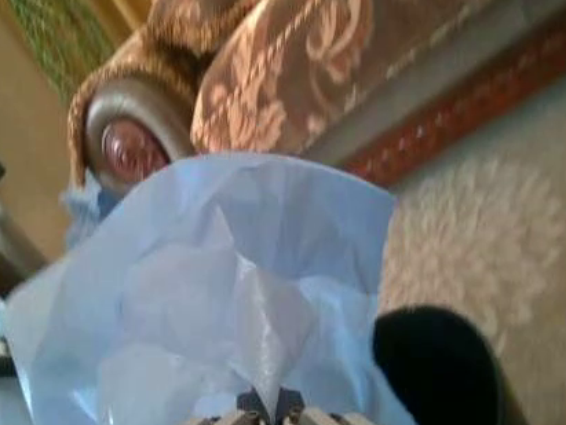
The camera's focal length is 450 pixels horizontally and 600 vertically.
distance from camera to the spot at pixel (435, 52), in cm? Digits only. 86.8
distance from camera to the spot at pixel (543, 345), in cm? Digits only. 65.1
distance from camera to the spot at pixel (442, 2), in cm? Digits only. 76.4
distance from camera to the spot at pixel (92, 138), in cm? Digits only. 108.6
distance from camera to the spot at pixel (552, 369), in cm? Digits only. 62.3
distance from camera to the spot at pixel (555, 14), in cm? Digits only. 82.3
